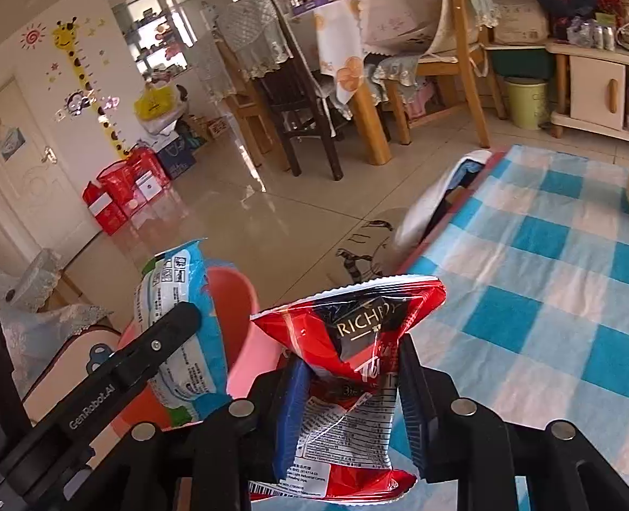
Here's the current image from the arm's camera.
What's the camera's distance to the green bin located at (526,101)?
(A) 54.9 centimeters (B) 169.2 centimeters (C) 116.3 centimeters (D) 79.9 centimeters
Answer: (C) 116.3 centimeters
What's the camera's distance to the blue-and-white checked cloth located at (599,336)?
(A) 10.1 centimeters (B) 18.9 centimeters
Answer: (B) 18.9 centimeters
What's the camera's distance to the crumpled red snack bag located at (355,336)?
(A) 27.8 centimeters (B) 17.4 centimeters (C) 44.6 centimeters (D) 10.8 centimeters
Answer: (D) 10.8 centimeters
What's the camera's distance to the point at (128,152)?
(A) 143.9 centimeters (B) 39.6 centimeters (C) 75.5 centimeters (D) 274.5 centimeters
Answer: (D) 274.5 centimeters
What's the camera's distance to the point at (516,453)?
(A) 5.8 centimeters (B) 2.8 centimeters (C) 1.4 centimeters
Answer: (A) 5.8 centimeters
